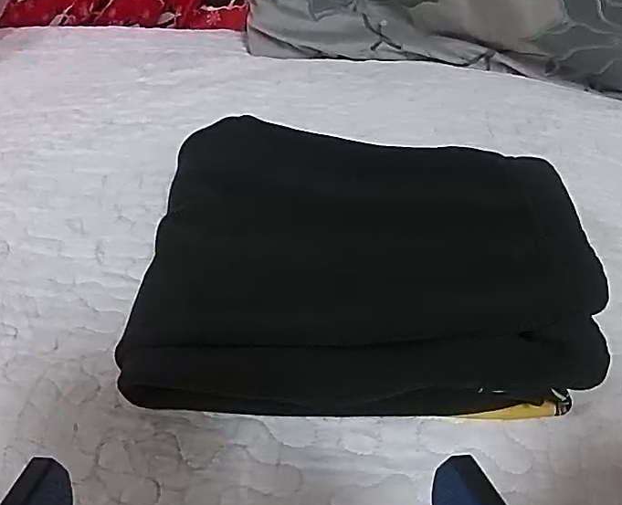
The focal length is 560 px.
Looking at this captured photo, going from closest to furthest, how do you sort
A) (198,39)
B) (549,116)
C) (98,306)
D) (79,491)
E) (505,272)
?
(79,491) < (505,272) < (98,306) < (549,116) < (198,39)

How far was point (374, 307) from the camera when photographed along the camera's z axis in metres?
0.215

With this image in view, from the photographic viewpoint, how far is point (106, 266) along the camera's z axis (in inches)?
11.08

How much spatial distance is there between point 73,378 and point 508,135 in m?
0.333

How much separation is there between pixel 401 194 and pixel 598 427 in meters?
0.144

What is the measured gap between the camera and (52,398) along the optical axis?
222 mm

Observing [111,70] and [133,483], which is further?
[111,70]

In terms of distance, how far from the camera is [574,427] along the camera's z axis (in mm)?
232

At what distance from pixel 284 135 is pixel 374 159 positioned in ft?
0.151

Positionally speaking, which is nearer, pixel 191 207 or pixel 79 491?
pixel 79 491

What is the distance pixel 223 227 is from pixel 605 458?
20.3 centimetres

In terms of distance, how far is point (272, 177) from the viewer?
0.851ft

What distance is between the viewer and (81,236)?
29.7cm

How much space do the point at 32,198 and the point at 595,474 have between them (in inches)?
13.64

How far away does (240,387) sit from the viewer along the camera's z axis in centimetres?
20.4

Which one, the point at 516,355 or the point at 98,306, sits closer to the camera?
the point at 516,355

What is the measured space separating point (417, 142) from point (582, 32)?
0.761 feet

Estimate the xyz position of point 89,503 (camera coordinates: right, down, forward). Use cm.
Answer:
(-8.5, 9.7, 19.1)

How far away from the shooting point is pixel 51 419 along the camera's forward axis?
215mm

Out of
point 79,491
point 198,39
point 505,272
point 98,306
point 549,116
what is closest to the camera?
point 79,491

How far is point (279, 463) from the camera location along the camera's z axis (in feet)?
0.695

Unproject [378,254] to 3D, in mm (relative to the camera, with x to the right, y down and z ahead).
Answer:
(28, 1, 231)

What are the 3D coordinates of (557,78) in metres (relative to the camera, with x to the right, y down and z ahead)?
(0.247, -0.177, 0.508)
